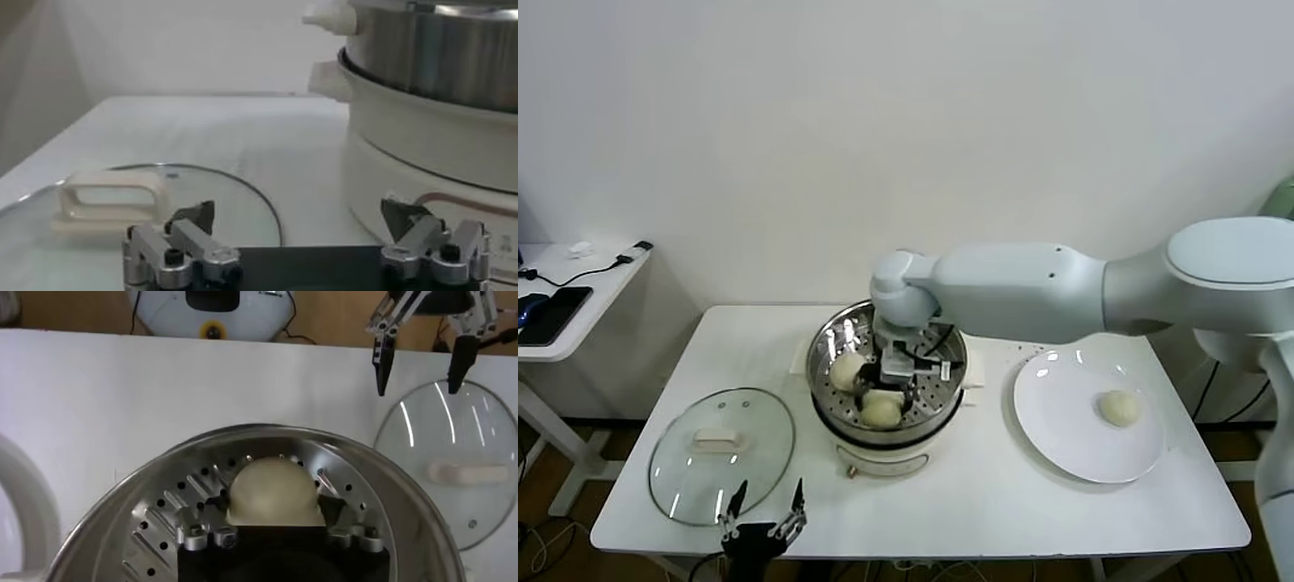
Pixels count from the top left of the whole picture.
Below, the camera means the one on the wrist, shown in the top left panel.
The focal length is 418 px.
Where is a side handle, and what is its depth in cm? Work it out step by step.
Pixel: (331, 18)
Opposite edges: (302, 17), (357, 17)
Size in the image = 357 - 302 = 55 px
True size ≈ 4.6 cm
Depth = focal length * true size / size in the image = 418 * 4.6 / 55 = 35.0 cm
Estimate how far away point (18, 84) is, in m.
0.777
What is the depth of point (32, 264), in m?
0.345
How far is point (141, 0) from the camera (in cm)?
71.0
